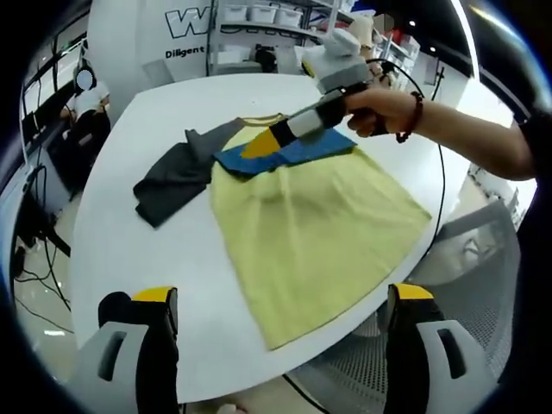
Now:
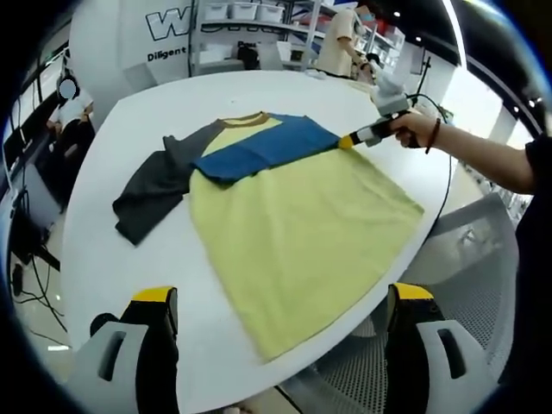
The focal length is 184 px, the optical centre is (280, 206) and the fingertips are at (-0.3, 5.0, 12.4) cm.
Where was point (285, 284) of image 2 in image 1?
[297, 276]
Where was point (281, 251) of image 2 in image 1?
[295, 243]
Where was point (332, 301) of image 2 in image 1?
[341, 294]
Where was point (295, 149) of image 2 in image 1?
[312, 150]
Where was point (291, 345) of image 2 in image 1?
[296, 335]
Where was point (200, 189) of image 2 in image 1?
[220, 181]
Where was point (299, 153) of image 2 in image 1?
[316, 154]
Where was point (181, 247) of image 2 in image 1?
[200, 234]
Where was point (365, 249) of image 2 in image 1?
[374, 247]
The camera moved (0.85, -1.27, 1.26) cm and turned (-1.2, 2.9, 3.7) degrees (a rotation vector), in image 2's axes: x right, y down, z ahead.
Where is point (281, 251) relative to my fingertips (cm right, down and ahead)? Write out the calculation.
Same point in image 1: (295, 243)
Lens distortion: small
Without the rotation = (295, 243) rotated by (1.2, -2.9, -3.7) degrees = (288, 238)
Disparity in y = 238 - 251 = -13 px
Pixels from centre = 238 - 206 = 32 px
Depth = (focal length * move down - pixels from centre * move ahead) / disparity = (184 * (-1.27) - 32 * 1.26) / (-13) = (-233.68 - 40.32) / (-13) = -274 / (-13) = 21.1 cm
Right of the camera = (x - centre x) * depth / focal length = (281 - 280) * 21.1 / 184 = 0.1 cm
Down from the camera = (y - centre y) * depth / focal length = (251 - 206) * 21.1 / 184 = 5.2 cm
From the fingertips = (right, down, depth) - fingertips = (0.1, 5.2, 21.1) - (-0.3, 5.0, 12.4) = (0.4, 0.2, 8.7) cm
Between the fingers? no
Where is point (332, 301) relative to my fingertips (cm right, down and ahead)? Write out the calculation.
Same point in image 1: (341, 294)
Lens distortion: too large to triangulate
Estimated depth: about 17.9 cm
Right of the camera: about 5.8 cm
Down from the camera: about 10.5 cm
From the fingertips = (right, down, depth) - fingertips = (5.8, 10.5, 17.9) - (-0.3, 5.0, 12.4) = (6.1, 5.5, 5.5) cm
Between the fingers? no
